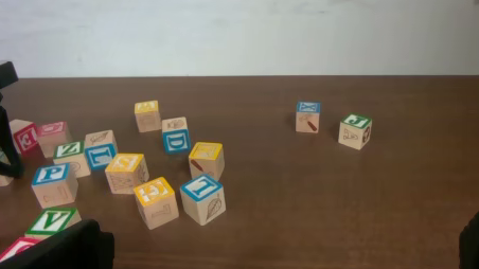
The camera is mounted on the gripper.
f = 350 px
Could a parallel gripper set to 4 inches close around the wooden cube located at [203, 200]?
yes

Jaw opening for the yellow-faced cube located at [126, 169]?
Maybe 1.6 inches.

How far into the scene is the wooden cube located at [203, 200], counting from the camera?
It's roughly 12.3 inches from the lens.

